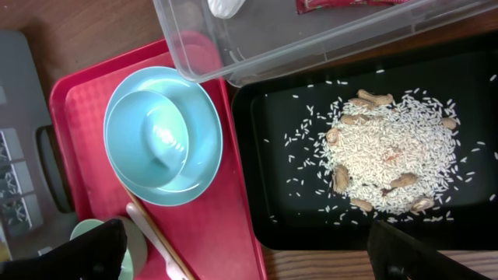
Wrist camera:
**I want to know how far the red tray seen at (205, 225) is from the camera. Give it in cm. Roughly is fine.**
35

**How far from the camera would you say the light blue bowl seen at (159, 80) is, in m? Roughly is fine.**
0.33

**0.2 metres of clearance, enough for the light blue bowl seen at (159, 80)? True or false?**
true

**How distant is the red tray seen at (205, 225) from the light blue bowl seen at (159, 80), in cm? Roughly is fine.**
21

